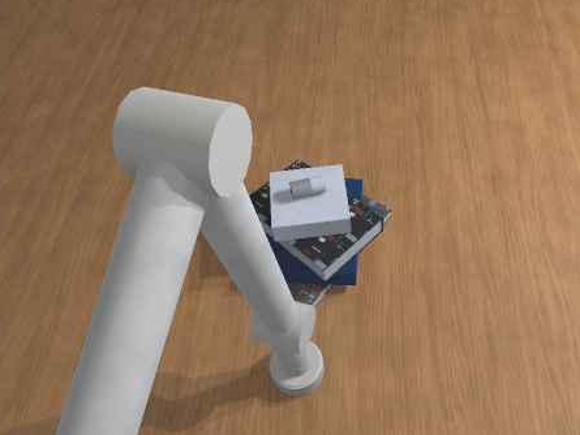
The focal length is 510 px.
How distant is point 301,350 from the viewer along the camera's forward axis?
0.59 m

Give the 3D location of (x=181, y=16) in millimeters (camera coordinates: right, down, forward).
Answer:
(-261, -494, 1341)

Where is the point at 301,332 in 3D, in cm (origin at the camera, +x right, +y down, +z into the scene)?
(1.4, 13.1, 57.3)

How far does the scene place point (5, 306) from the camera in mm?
866

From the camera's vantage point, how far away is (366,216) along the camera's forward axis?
0.78 metres

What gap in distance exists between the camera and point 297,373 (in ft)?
2.22

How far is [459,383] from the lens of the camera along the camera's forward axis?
681mm

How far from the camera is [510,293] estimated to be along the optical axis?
75.5 centimetres

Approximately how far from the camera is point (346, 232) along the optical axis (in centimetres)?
76.1

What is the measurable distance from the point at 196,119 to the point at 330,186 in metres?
0.49

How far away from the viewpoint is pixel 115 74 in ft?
4.00

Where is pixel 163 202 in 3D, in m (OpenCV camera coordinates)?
(-0.072, -0.008, 0.306)

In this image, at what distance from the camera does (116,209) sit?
3.173 feet
